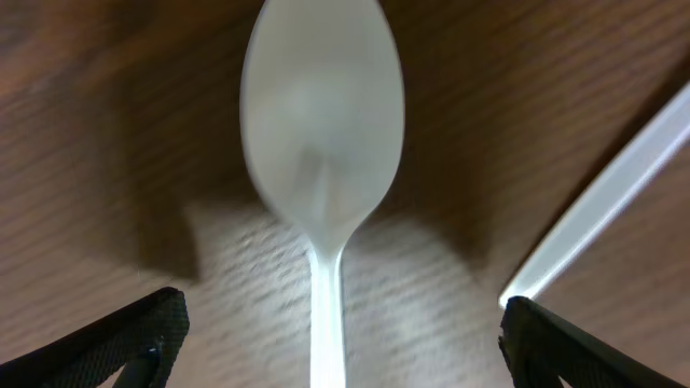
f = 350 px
If the white strip were knocked straight sideways toward the farther of the photo's left and right edges, which edge would it head for, right or left? -> Left.
Would pulling the white strip to the right bring it closer to the centre of the photo? -> No.
